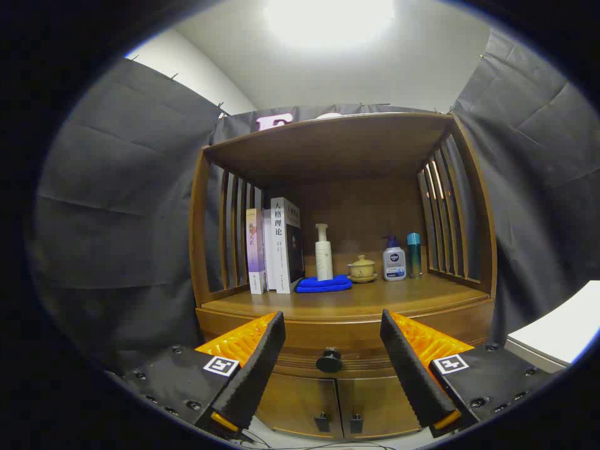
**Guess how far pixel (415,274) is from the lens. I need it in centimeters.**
Approx. 46.5 cm

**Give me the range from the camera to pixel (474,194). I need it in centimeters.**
Approx. 23.4 cm

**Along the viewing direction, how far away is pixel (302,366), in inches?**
Approx. 10.1 in

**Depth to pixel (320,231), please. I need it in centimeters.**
Approx. 54.8 cm

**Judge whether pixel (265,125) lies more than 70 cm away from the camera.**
Yes

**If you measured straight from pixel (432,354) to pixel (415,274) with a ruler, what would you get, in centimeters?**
Approx. 47.0 cm

